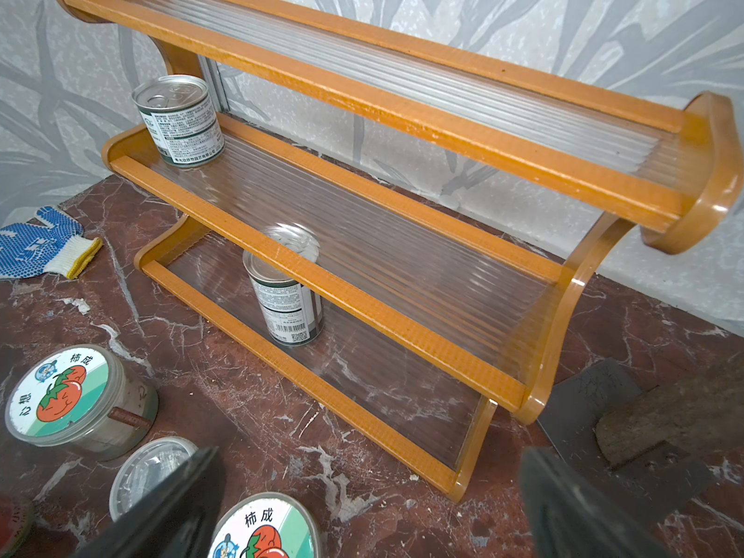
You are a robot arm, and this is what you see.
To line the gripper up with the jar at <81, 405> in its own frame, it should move 10.1 inches left and 5.0 inches down.
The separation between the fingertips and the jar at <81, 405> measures 12.5 inches.
